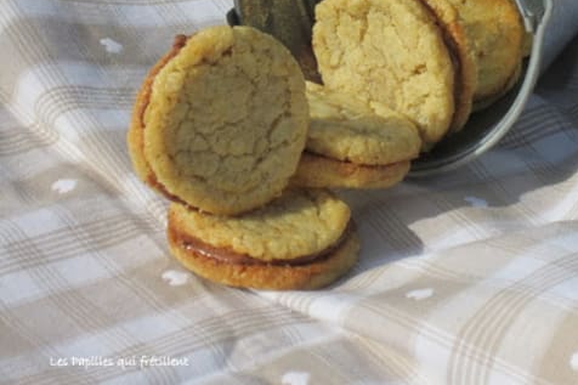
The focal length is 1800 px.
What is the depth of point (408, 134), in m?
0.589
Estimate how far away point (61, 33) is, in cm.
66.6
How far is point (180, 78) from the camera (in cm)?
53.9
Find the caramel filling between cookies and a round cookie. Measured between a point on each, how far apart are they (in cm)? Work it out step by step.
Caramel filling between cookies: at (248, 259), depth ≈ 54.7 cm
Round cookie: at (267, 243), depth ≈ 54.8 cm
Gap in the image plane ≈ 0.8 cm
Depth gap = 54.8 - 54.7 = 0.1 cm
Total distance = √(gap in the image plane² + depth gap²) = √(0.8² + 0.1²) = 0.8 cm
